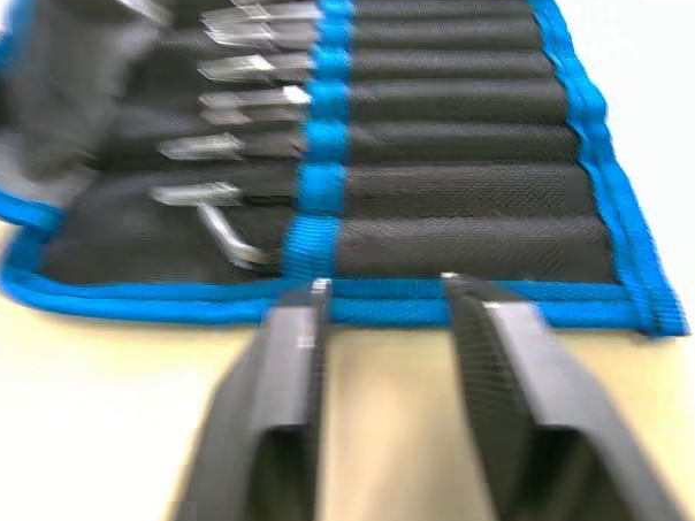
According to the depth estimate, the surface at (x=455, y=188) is 5.0 in from the camera.
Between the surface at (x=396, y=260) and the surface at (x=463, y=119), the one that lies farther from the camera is the surface at (x=463, y=119).
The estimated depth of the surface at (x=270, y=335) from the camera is 2.9 in.
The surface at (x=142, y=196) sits 5.3 in from the camera.
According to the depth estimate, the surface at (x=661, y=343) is 4.1 in from the camera.
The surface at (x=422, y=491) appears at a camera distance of 3.4 in.
